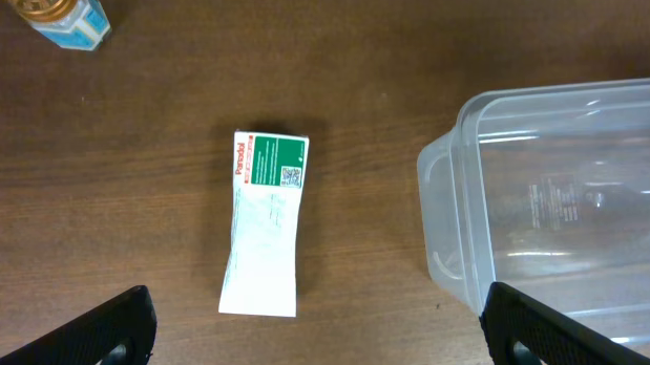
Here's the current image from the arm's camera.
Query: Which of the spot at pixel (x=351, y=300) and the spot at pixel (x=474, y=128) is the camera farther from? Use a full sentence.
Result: Out of the spot at pixel (x=351, y=300) and the spot at pixel (x=474, y=128), the one further from the camera is the spot at pixel (x=351, y=300).
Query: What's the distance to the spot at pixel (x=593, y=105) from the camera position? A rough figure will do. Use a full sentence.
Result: The spot at pixel (x=593, y=105) sits 204 mm from the camera.
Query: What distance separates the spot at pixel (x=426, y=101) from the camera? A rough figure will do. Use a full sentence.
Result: Looking through the camera, the spot at pixel (x=426, y=101) is about 275 mm away.
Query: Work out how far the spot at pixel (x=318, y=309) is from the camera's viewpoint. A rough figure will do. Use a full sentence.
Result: In camera coordinates, the spot at pixel (x=318, y=309) has a depth of 254 mm.
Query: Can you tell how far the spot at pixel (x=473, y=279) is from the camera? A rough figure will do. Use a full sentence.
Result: Measured from the camera, the spot at pixel (x=473, y=279) is 171 mm away.
